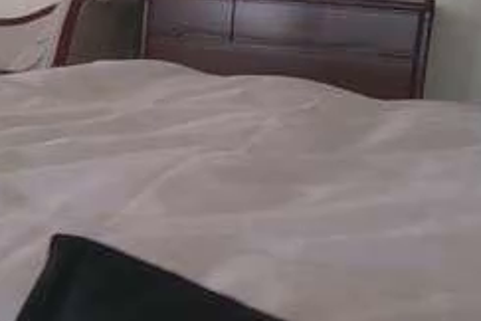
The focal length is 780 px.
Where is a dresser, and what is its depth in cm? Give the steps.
Location: (357, 42)
Opposite edges: (143, 21), (428, 51)
Size in pixels = √((428 - 143)² + (51 - 21)²) = 287 px
True size ≈ 113.2 cm
Distance = focal length · true size / size in pixels = 780 · 113.2 / 287 = 307.7 cm
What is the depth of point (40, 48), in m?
3.219
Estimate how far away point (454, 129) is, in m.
0.959
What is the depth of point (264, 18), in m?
3.042
